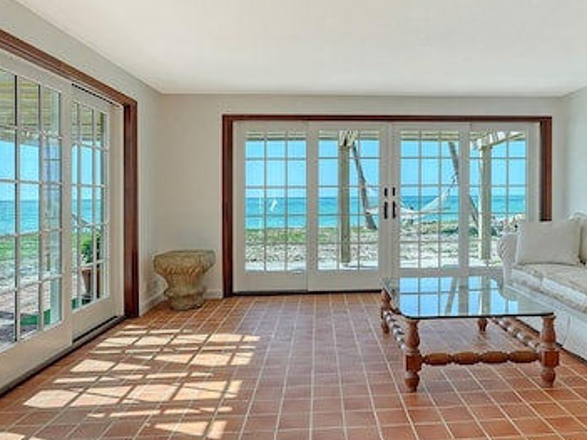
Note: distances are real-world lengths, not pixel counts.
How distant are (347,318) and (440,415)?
1998 mm

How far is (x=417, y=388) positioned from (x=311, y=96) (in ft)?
11.4

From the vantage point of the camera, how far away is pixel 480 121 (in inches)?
213

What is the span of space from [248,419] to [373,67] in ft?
9.53

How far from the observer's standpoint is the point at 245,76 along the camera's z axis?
4577 millimetres

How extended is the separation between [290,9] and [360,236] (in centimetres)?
312

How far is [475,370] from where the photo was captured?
120 inches

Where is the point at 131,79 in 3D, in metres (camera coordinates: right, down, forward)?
(-1.43, -1.27, 4.66)

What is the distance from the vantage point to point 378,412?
253cm

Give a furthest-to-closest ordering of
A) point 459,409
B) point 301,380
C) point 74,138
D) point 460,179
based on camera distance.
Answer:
point 460,179
point 74,138
point 301,380
point 459,409

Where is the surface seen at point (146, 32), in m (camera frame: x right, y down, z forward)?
(-0.96, -1.25, 3.43)

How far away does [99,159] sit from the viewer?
4.41m

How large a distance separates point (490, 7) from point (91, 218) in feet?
11.0

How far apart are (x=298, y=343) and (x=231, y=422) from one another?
1.27 metres

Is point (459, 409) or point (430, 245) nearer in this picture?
point (459, 409)

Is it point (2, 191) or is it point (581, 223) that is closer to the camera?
point (2, 191)

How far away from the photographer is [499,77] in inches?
174

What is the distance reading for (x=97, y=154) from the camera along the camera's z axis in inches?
172

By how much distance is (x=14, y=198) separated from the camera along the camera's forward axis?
3.15 metres

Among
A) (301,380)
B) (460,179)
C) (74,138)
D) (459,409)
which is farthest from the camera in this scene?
(460,179)

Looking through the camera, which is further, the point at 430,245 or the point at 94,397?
the point at 430,245

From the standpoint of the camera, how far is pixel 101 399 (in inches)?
114

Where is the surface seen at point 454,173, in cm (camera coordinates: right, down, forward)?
(182, -53, 547)
